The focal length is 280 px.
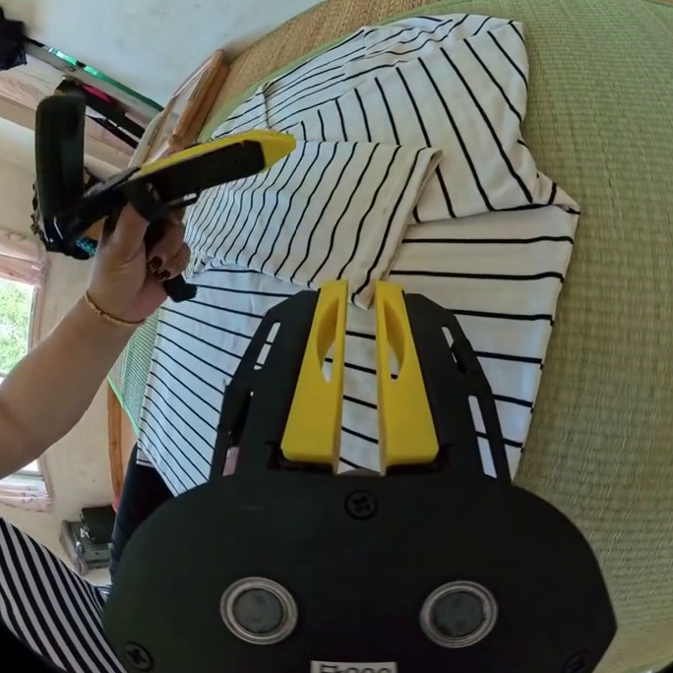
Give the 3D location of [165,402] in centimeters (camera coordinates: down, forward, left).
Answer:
(11.5, 40.7, 27.8)

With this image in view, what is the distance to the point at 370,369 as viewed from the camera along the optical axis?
7.75 inches

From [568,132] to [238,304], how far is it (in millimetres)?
351

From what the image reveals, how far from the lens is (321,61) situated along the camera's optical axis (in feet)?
0.89

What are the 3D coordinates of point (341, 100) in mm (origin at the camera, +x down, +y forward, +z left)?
(-252, 230, 0)

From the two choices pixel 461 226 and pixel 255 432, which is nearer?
pixel 255 432

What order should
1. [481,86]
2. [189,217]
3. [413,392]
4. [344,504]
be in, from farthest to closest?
[189,217], [481,86], [413,392], [344,504]

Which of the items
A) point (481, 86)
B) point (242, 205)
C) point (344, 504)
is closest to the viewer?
point (344, 504)

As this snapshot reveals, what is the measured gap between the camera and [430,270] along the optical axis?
17.5cm

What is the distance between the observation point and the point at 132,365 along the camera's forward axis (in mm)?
549

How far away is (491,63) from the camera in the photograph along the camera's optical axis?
0.14 meters

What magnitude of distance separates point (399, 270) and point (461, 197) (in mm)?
68

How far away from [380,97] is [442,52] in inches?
3.23

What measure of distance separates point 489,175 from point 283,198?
0.676 feet

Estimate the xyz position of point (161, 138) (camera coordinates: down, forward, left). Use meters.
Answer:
(-0.581, 0.624, 0.567)

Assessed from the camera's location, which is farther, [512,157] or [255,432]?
[512,157]

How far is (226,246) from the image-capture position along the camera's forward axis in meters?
0.32

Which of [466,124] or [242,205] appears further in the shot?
[242,205]

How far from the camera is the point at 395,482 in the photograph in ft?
0.17

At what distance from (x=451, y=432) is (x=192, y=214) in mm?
510

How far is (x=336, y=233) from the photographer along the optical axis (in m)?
0.22

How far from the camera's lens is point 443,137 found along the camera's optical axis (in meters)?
0.17

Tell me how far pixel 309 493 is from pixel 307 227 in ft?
0.77
